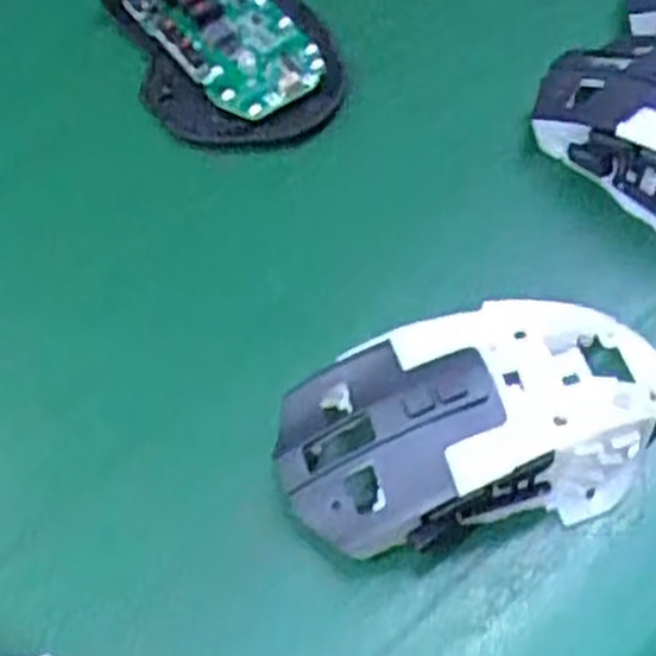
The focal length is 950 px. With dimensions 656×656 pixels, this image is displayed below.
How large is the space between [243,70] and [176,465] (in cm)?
15.4

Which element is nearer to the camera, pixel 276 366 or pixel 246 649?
pixel 246 649

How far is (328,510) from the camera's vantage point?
0.26 metres

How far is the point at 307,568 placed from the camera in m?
0.27

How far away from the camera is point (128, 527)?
29.8 cm

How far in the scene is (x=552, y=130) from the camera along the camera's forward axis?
1.071 ft

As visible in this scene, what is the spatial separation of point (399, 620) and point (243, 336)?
0.374ft

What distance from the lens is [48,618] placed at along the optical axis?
0.28 metres

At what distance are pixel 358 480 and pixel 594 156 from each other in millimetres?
143

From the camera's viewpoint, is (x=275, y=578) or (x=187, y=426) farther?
(x=187, y=426)

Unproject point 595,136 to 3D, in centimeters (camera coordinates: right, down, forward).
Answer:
(8.8, -6.3, 31.3)

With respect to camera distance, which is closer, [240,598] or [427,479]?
[427,479]

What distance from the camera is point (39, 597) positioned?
0.28 meters

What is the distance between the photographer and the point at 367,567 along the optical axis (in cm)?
26.8

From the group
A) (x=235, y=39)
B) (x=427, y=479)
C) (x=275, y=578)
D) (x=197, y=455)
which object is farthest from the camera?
(x=235, y=39)

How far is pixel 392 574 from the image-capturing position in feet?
0.87

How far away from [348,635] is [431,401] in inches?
2.79

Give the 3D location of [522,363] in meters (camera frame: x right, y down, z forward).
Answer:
(0.054, 0.010, 0.265)

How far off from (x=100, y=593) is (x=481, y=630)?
115 millimetres

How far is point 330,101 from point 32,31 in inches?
6.57

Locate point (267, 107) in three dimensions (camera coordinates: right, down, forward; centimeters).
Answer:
(-2.2, -8.1, 35.2)

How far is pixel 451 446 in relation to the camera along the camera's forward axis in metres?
0.25

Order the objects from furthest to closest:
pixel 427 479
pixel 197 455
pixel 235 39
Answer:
pixel 235 39 → pixel 197 455 → pixel 427 479
